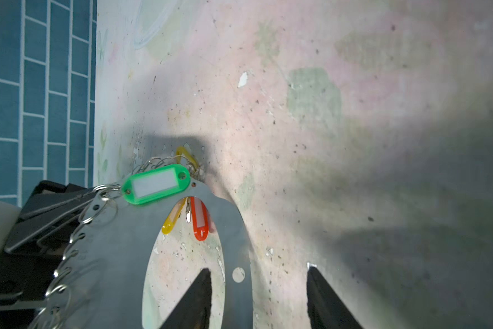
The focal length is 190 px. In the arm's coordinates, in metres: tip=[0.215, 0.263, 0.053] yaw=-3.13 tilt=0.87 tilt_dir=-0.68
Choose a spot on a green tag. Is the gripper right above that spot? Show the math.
Green tag: at (152, 185)
Spot straight below the gripper: (294, 253)
Error right in the picture ≈ -0.090 m
Error up in the picture ≈ 0.041 m
Picture right, in the arm's axes = (cos(yaw), sin(yaw)) = (cos(-3.13), sin(-3.13)) = (-1.000, -0.012)
Picture up, in the arm's axes = (-sin(yaw), cos(yaw)) = (0.012, -1.000)
Move = error right · picture right + error up · picture up = -0.090 · (-1.000, -0.012) + 0.041 · (0.012, -1.000) = (0.090, -0.040) m
Goal = tip + move = (0.215, 0.263) + (0.090, -0.040) = (0.305, 0.223) m
Distance to move = √(0.090² + (-0.040)²) = 0.098 m
Lined up (within 0.02 m)? 0.098 ≥ 0.02, so no
